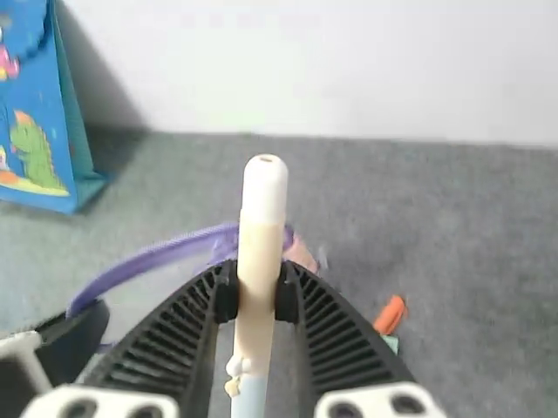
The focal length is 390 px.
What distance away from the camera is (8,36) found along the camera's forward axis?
1.635 feet

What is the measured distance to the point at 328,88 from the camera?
0.44 meters

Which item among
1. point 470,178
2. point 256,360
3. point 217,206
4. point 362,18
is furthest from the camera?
point 217,206

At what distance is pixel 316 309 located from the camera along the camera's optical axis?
0.11m

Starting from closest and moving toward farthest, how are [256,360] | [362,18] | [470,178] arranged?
[256,360] < [362,18] < [470,178]

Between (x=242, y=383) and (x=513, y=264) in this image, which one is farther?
(x=513, y=264)

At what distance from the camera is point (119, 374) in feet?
0.26

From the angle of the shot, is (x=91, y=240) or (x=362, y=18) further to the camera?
(x=91, y=240)

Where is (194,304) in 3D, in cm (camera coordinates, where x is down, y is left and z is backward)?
(2.6, 2.5, -10.8)

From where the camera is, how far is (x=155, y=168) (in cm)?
61.9

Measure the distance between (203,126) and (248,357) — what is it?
1.513 feet

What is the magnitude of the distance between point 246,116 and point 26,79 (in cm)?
28.6

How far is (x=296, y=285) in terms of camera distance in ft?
0.39

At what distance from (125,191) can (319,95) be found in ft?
1.12

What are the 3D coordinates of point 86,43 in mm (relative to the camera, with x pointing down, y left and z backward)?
(-209, 252, -496)

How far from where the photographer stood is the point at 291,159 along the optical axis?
1.793 feet

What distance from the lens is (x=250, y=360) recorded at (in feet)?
0.46

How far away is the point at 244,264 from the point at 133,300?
0.40m

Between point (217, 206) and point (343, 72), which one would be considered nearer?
point (343, 72)

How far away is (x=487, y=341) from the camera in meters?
0.34

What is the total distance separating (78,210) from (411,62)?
52.1 centimetres

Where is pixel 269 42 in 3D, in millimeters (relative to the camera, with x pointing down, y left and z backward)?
(-179, 19, -420)

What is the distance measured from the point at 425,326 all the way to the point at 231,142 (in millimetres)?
355
